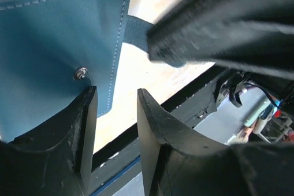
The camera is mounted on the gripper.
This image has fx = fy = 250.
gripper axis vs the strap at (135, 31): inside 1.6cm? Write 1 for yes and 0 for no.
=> 0
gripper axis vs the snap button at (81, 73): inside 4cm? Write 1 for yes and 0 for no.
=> 1
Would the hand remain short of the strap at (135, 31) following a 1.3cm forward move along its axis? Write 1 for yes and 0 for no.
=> 1
